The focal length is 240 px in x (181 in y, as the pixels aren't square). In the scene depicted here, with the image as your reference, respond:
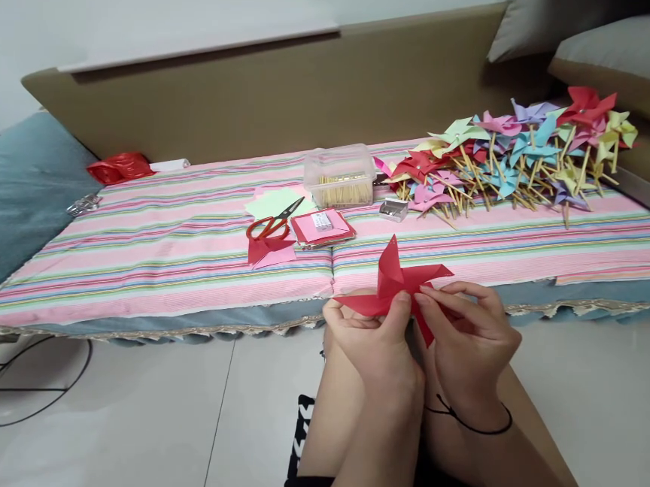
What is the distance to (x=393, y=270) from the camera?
0.213 m

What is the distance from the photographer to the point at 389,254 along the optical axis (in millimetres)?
208

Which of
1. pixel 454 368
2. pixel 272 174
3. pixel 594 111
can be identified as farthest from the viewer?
pixel 272 174

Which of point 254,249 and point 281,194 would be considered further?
point 281,194

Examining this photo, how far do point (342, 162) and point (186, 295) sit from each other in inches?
25.79

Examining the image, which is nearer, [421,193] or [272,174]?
[421,193]

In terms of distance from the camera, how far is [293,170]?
0.745m

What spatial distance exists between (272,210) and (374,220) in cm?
26.2

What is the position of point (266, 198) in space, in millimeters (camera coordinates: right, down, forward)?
(-159, -163, 671)

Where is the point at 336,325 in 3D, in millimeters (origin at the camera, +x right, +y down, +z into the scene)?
(11, 102, 226)

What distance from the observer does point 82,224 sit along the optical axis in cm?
75.9

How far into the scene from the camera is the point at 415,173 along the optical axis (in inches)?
20.83

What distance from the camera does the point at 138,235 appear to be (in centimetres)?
67.9

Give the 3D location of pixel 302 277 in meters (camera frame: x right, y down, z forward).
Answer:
(-0.043, 0.088, 0.473)

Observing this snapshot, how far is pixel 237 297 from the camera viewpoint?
0.500 m

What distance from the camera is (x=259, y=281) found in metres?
0.482

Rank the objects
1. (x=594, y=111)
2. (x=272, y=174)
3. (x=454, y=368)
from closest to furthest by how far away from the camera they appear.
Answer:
1. (x=454, y=368)
2. (x=594, y=111)
3. (x=272, y=174)

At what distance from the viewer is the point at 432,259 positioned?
464 millimetres

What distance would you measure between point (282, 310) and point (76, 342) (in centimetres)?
100.4

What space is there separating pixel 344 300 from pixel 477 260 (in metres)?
0.352

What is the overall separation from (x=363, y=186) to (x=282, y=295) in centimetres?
42.2

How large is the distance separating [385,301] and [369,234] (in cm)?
32.5

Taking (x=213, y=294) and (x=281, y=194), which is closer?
(x=213, y=294)
